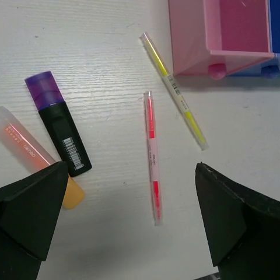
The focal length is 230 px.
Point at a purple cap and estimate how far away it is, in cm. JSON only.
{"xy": [45, 91], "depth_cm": 21.6}
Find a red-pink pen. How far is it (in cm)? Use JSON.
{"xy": [152, 158], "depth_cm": 26.3}
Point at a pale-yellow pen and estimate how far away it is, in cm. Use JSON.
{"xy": [173, 89], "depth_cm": 26.6}
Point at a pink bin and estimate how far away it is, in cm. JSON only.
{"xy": [218, 35], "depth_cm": 28.7}
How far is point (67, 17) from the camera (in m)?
0.237
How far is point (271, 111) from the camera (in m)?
0.317
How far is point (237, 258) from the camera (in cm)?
8.5
